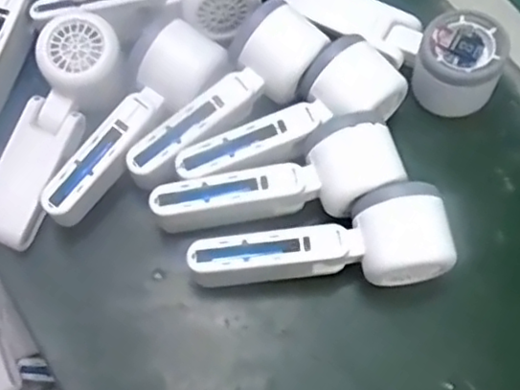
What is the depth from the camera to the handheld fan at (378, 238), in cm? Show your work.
Edge pixels: (196, 284), (447, 215)
Physical size across the view ≈ 16.9 cm
Size in the image = √((447 − 196)² + (284 − 215)²) = 260 px
Focal length ≈ 650 px
Distance = focal length × physical size ÷ size in the image = 650 × 16.9 ÷ 260 = 42.2 cm
